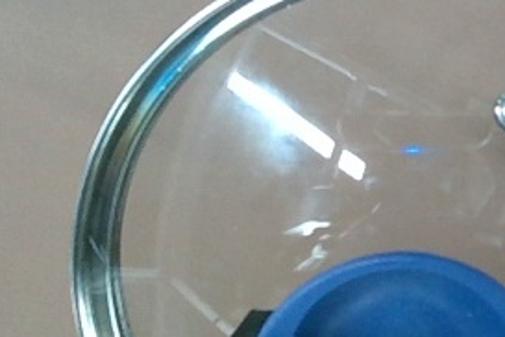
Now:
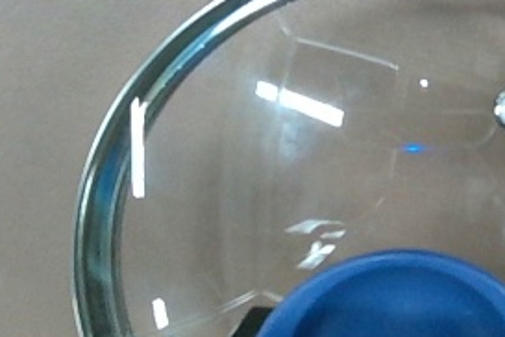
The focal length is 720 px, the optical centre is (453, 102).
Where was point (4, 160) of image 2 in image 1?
out of view
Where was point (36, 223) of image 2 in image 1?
[50, 27]
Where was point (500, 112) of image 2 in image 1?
moved
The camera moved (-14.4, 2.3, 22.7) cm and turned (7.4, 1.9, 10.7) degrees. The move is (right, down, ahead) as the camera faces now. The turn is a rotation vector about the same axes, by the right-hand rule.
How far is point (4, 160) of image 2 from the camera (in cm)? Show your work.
Match in image 1: out of view, so can't triangulate
Depth ≈ 23.6 cm
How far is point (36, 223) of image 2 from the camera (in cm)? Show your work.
Match in image 1: (50, 27)
Lens distortion: too large to triangulate
Depth ≈ 23.9 cm
